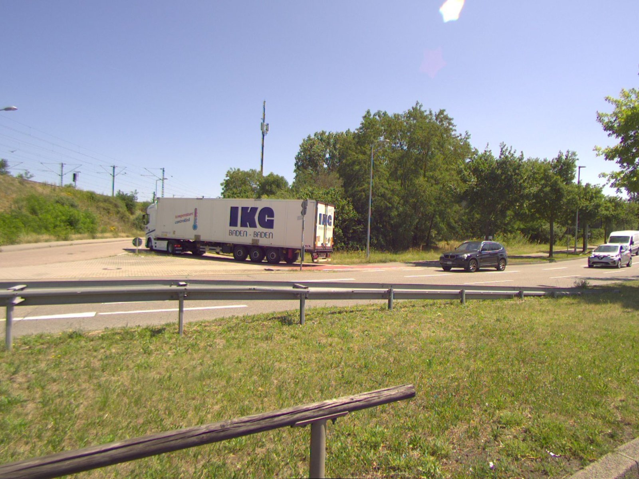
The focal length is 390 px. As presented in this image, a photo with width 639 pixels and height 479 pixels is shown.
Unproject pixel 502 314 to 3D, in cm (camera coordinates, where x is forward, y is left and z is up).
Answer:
(738, -348, -136)

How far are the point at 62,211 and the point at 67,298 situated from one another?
4253cm

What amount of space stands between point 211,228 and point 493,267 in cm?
1825

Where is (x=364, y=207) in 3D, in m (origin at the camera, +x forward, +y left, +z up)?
(36.07, -4.17, 2.82)

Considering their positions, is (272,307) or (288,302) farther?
(288,302)

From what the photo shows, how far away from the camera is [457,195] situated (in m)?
27.7

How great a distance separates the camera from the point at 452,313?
757 cm

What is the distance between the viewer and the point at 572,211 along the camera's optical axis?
4160 cm

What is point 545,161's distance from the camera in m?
34.3

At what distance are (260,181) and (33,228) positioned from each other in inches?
871

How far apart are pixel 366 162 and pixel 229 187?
2304cm

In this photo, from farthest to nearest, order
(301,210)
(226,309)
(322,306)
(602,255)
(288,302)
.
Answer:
(602,255), (301,210), (288,302), (226,309), (322,306)

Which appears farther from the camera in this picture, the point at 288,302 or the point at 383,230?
the point at 383,230

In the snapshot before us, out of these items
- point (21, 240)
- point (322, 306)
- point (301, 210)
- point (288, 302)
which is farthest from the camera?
point (21, 240)

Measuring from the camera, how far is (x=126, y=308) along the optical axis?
326 inches

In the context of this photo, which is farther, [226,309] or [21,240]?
[21,240]

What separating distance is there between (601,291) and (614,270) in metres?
12.7

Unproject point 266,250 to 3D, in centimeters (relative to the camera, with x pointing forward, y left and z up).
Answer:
(2558, 338, -70)

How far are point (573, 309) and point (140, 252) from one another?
1023 inches

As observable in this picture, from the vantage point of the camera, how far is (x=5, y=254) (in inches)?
849

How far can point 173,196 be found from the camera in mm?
28681

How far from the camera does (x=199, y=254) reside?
2827cm

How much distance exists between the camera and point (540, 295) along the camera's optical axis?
9.91 meters
